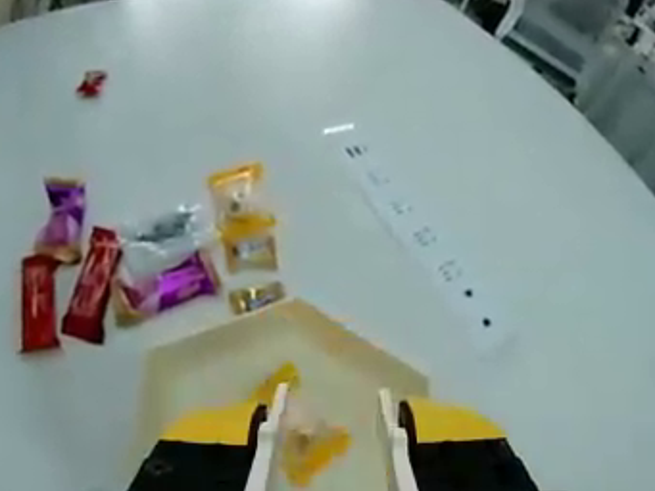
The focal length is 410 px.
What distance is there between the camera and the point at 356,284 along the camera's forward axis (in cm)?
34.8

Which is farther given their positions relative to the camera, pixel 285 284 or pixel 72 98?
pixel 72 98

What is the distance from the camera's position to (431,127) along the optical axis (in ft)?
1.683

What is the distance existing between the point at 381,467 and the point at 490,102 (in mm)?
575

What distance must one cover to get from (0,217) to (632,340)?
70.3 cm

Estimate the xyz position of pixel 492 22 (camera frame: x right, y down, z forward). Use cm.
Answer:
(140.5, -187.1, 285.5)

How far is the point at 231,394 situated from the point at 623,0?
1.998 m

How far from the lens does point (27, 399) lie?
21.9 centimetres

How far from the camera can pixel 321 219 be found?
379 mm

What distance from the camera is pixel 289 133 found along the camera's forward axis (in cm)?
43.7

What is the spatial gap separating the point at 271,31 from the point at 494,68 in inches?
17.44

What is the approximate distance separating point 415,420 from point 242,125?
1.286 feet

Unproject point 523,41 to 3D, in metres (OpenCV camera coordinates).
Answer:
(0.926, -0.947, 1.575)

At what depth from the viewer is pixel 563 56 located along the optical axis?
150.7cm

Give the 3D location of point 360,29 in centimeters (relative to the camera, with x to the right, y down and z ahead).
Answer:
(5.7, -38.0, 64.4)

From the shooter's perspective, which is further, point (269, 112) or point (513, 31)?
point (513, 31)

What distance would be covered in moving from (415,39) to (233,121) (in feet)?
1.460

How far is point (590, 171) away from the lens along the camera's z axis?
1.903 ft

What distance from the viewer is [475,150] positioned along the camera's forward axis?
1.673ft

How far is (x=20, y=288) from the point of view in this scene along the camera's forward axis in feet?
0.857

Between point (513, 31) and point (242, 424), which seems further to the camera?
point (513, 31)

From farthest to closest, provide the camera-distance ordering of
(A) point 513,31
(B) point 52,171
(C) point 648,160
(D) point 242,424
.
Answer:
(A) point 513,31 → (C) point 648,160 → (B) point 52,171 → (D) point 242,424

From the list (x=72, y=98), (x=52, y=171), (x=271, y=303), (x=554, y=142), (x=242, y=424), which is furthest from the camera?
(x=554, y=142)
